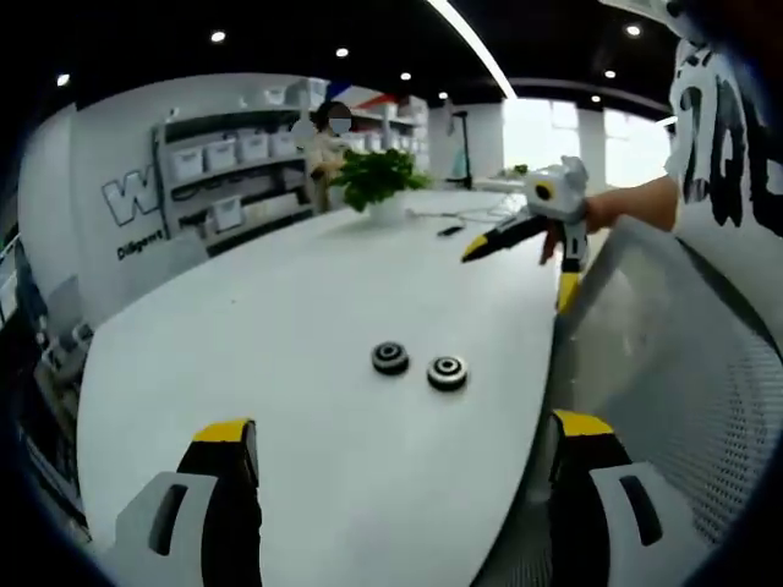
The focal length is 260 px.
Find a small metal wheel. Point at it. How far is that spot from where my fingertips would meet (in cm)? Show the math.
Where the fingertips would meet: pixel (405, 422), depth ≈ 11.6 cm
Small metal wheel: pixel (389, 357), depth ≈ 29.0 cm
Forward = object depth - fingertip depth = 29.0 - 11.6 = 17.4 cm
Right of the fingertips ≈ -1.4 cm
Down from the fingertips ≈ 0.6 cm
Straight-line distance = √(forward² + right² + down²) = √(17.4² + (-1.4)² + 0.6²) = 17.5 cm
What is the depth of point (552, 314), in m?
0.357
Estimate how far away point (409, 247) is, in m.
0.690
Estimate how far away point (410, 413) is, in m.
0.239
